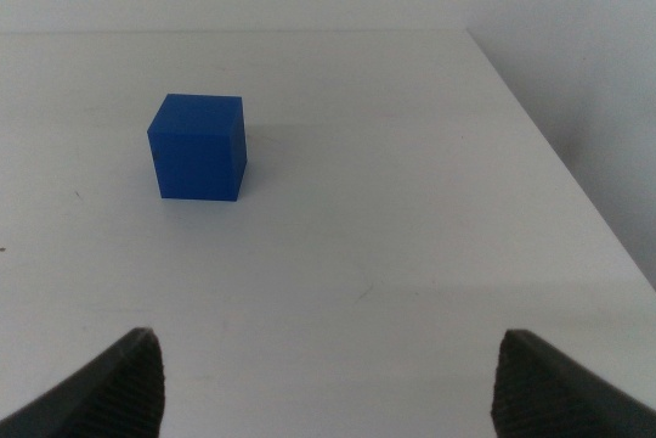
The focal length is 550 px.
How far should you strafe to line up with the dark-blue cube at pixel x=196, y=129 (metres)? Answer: The left/right gap between the gripper fingers and the dark-blue cube at pixel x=196, y=129 measures 0.072 m to the left.
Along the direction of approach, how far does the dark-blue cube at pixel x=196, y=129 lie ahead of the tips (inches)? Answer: The forward distance from the fingertips along the gripper's axis to the dark-blue cube at pixel x=196, y=129 is 9.3 in.
